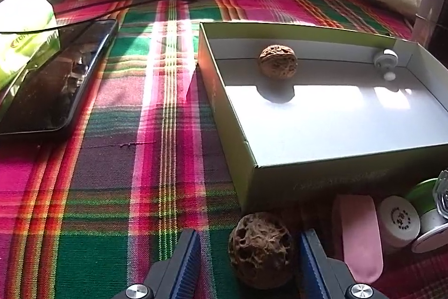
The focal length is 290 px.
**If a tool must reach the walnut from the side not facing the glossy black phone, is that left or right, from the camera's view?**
right

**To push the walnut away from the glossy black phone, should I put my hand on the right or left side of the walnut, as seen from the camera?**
left

